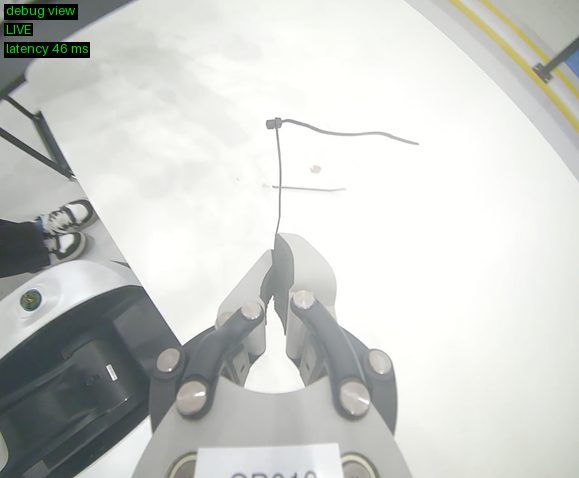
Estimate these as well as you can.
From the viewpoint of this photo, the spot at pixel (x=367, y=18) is 36 cm away.
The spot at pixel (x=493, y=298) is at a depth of 26 cm.
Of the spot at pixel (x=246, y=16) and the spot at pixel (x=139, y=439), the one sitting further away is the spot at pixel (x=139, y=439).
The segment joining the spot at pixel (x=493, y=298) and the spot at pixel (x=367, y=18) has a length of 47 cm.
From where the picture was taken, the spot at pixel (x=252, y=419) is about 5 cm away.
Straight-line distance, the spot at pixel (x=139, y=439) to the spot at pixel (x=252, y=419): 57 cm.
